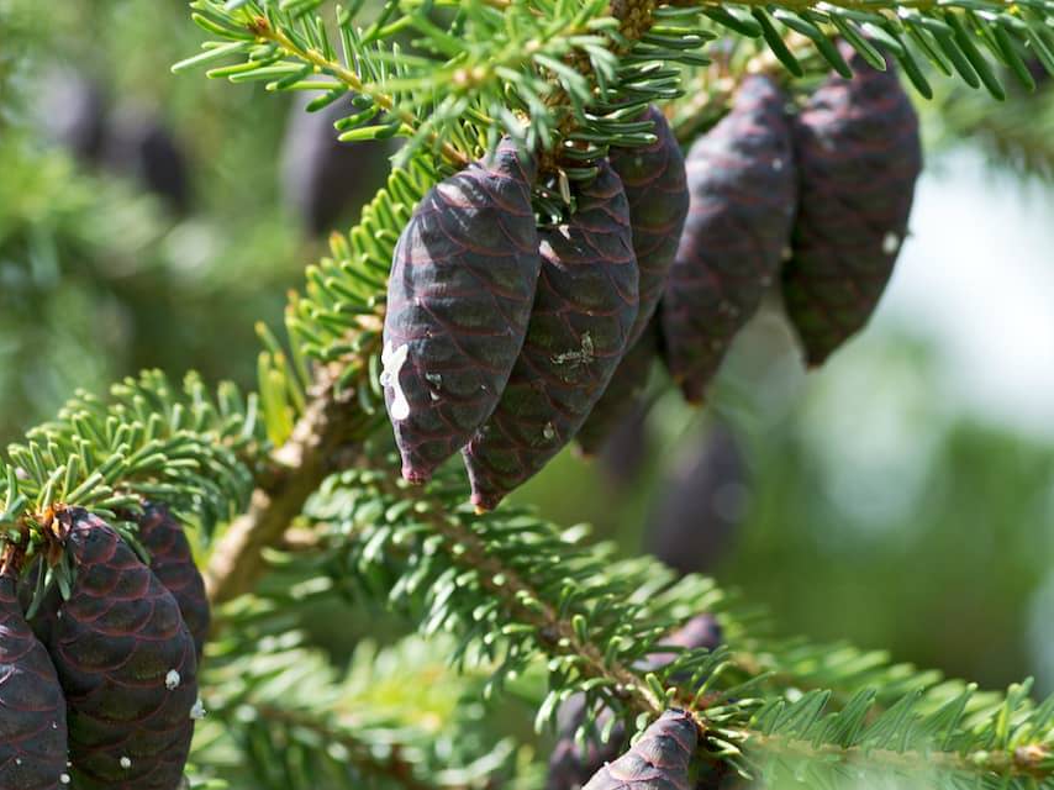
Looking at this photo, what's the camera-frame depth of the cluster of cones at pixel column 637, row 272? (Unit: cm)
22.9 cm.

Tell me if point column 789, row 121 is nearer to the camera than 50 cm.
Yes.

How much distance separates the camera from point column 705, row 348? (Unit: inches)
10.4 in.

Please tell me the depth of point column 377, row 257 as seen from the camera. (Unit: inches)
10.0 in.

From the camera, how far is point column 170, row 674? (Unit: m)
0.224 m.

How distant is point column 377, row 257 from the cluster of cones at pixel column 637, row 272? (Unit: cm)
3.8 cm.

